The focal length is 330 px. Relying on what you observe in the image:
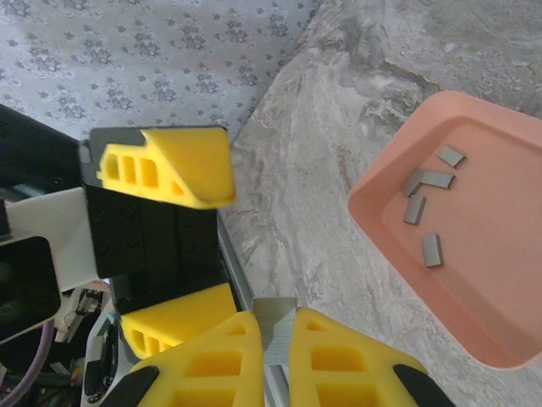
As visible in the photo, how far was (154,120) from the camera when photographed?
0.68m

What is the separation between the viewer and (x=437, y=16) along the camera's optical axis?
1.198ft

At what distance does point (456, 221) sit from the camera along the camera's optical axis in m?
0.26

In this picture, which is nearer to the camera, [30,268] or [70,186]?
[30,268]

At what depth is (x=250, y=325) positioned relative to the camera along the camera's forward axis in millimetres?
82

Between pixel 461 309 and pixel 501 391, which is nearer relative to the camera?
pixel 501 391

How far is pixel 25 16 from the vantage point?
0.53 metres

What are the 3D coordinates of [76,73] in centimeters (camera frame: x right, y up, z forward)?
(-35.2, 23.5, 58.9)

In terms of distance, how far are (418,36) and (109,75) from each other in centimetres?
52.6

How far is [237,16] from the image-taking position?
638 mm

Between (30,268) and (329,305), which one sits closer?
(30,268)

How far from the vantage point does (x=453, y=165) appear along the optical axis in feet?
0.91

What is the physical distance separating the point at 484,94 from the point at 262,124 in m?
0.40

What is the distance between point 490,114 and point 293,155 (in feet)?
0.94

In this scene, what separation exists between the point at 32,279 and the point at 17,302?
0.034 feet

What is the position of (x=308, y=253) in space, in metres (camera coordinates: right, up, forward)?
(0.043, -0.058, 0.388)

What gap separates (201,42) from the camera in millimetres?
638
